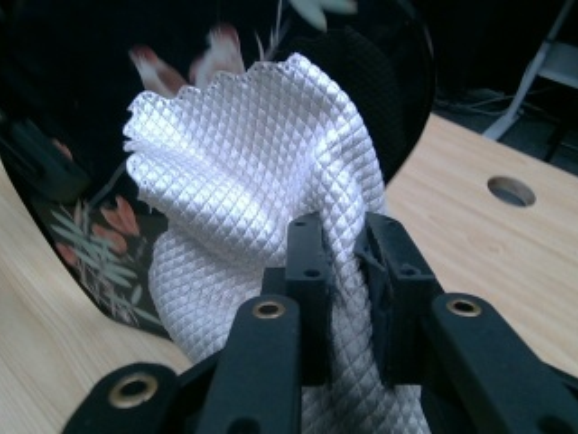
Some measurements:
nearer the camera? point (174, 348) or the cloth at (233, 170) cloth at (233, 170)
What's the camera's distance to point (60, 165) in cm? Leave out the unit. 19.3
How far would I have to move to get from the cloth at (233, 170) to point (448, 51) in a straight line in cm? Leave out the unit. 185.4
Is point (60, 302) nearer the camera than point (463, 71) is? Yes
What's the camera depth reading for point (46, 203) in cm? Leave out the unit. 21.4
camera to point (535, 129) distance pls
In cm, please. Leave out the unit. 173.9
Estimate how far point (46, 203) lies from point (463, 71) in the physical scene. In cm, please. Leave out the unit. 179.4
